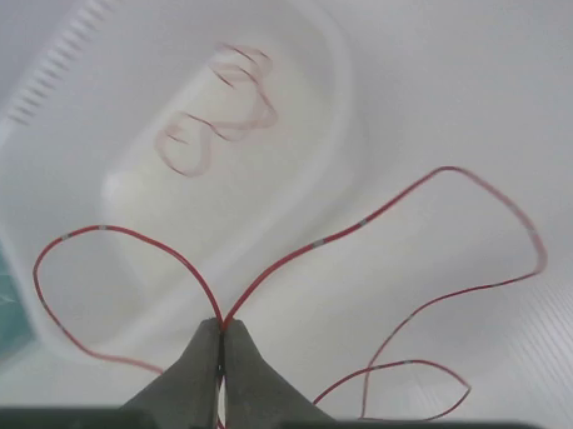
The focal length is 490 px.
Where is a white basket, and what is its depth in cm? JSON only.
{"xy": [70, 159], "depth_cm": 55.1}
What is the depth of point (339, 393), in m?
0.424
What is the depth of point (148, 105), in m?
0.540
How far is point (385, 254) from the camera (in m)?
0.413
